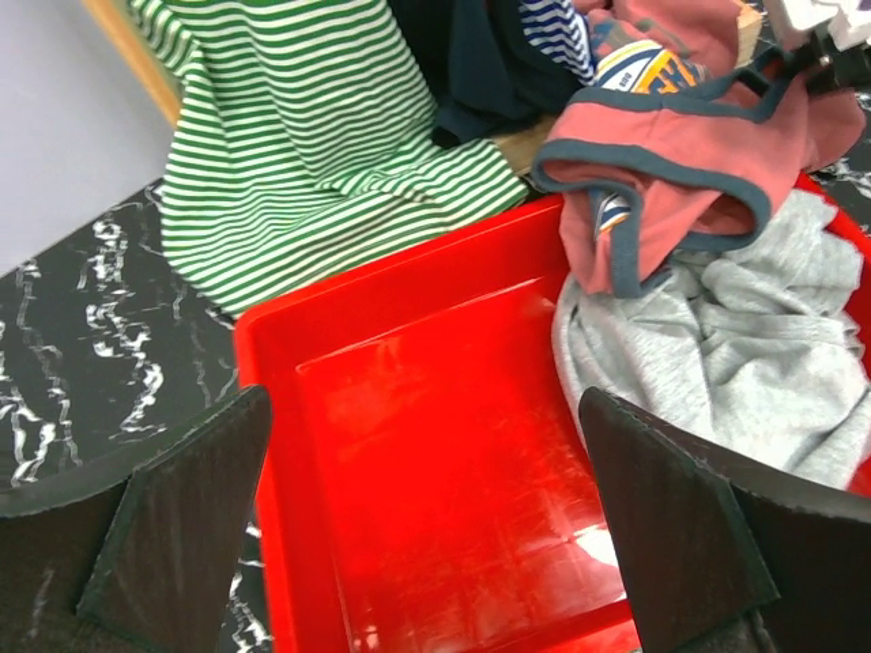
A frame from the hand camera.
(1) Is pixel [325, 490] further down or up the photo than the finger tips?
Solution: down
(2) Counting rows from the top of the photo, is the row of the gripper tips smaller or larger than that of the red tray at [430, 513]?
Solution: smaller
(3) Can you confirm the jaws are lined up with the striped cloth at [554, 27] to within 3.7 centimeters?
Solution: no
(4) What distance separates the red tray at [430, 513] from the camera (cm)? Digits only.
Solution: 38.3
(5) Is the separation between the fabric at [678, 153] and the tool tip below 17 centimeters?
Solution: no
